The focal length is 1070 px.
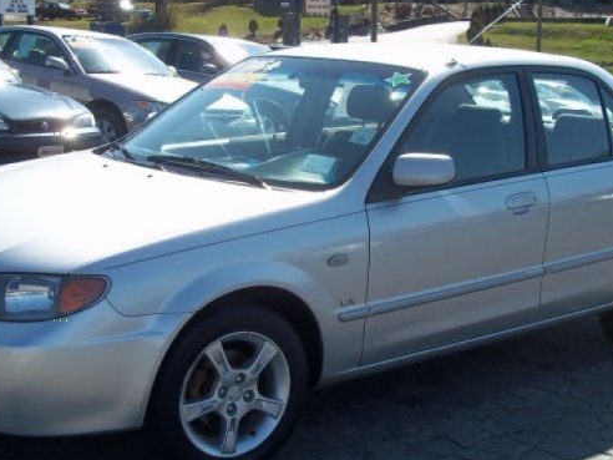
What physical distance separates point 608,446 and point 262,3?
186ft

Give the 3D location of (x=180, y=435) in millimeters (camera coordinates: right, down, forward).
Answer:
(-458, 745, 3850)

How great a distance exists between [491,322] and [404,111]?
1080 millimetres

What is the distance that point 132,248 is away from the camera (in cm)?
376

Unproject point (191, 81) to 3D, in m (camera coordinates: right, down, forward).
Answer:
(-1.51, -1.94, 14.02)

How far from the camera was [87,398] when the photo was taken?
11.9ft

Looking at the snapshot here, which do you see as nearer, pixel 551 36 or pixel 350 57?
pixel 350 57

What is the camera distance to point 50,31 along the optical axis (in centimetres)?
1315

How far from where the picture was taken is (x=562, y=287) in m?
5.28

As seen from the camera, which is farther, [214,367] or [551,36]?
[551,36]

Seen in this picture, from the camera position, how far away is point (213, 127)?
16.6 feet

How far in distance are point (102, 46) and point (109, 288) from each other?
1001 centimetres

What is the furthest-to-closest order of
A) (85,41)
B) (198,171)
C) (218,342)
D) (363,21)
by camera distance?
1. (363,21)
2. (85,41)
3. (198,171)
4. (218,342)

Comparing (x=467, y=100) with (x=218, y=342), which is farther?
(x=467, y=100)

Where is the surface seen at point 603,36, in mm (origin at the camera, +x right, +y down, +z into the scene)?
(16668, -10827, 60256)

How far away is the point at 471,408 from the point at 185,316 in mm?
1816

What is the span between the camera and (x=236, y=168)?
461 cm

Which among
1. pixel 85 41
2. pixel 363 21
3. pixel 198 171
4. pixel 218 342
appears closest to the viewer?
pixel 218 342

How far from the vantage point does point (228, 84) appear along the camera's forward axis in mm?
5374

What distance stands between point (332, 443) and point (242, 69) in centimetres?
203

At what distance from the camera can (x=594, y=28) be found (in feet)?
209

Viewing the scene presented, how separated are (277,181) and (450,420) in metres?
1.37

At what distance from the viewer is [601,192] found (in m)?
5.42
